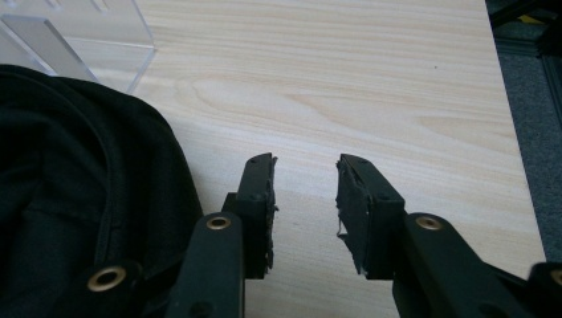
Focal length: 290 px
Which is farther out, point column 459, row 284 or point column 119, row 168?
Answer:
point column 119, row 168
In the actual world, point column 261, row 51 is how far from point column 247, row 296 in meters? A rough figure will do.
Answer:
0.18
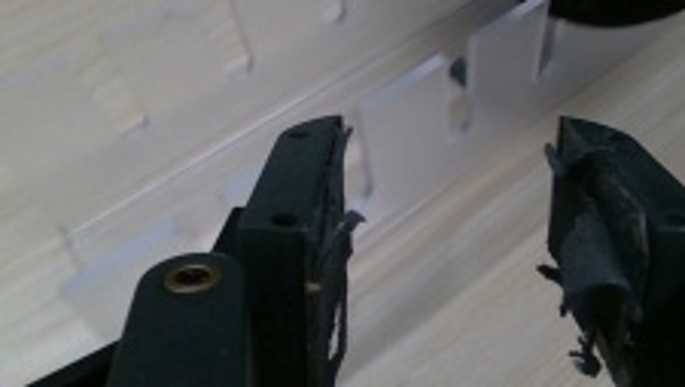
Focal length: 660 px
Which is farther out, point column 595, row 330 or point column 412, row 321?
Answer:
point column 412, row 321
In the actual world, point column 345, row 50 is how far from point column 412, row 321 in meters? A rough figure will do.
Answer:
0.10
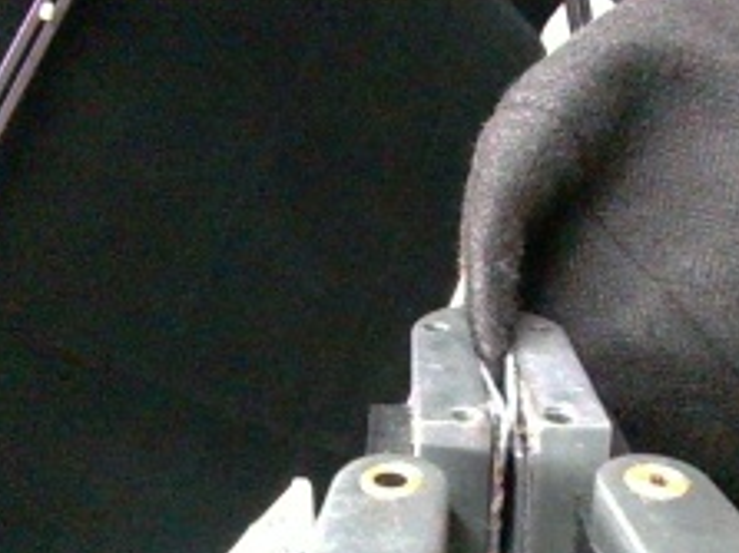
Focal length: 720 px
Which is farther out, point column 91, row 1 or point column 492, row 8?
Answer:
point column 492, row 8
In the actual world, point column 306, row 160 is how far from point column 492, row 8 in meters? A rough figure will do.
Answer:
0.49
